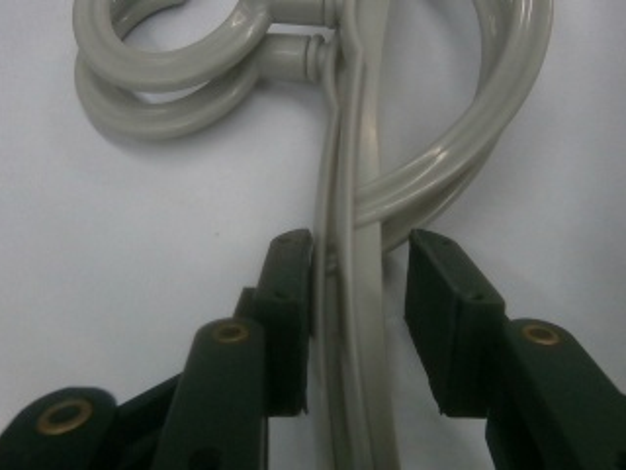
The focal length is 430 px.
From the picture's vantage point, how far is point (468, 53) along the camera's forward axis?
0.138 m

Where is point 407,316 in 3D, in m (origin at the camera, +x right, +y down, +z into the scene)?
(0.021, 0.018, 0.093)

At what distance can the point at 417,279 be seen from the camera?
0.286ft

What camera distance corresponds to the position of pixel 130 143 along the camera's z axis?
13.6cm

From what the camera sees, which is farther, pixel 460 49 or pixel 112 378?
pixel 460 49

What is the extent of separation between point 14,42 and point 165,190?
8.3cm

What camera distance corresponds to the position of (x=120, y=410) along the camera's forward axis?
2.38 inches

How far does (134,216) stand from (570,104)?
0.139m

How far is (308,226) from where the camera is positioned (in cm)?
12.5

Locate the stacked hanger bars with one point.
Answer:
(357,194)

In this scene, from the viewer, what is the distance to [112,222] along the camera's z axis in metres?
0.129

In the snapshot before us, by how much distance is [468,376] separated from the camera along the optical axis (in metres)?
0.072

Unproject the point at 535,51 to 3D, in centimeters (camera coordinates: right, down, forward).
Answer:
(5.4, -4.4, 10.1)

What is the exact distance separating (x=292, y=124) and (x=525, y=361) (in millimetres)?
99

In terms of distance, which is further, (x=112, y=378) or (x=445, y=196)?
(x=112, y=378)

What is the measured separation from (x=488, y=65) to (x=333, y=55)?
0.139 feet

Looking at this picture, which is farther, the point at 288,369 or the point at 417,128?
the point at 417,128

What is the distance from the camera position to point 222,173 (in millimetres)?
132
